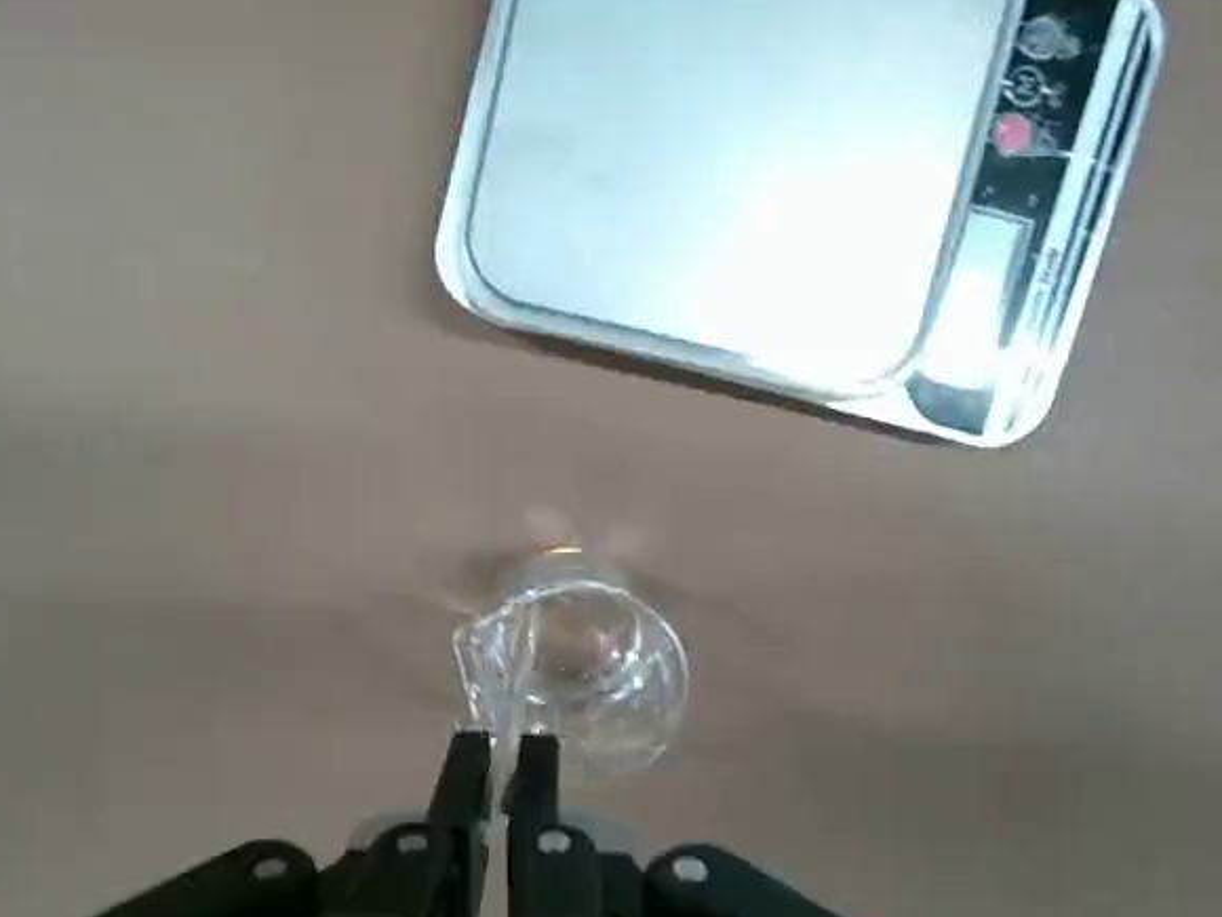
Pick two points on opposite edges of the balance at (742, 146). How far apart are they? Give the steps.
Real span ≈ 20.2 cm
Endpoints: (473, 85), (1108, 231)
Apparent span = √((1108 − 473)² + (231 − 85)²) = 652 px
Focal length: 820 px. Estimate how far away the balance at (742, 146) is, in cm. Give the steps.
Distance from the camera = focal length × real span ÷ apparent span = 820 × 20.2 ÷ 652 = 25.4 cm
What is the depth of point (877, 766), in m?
0.299
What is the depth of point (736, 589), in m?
0.289
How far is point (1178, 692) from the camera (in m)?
0.299
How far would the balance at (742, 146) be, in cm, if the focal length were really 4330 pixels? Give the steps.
Distance from the camera = focal length × real span ÷ apparent span = 4330 × 20.2 ÷ 652 = 134.2 cm
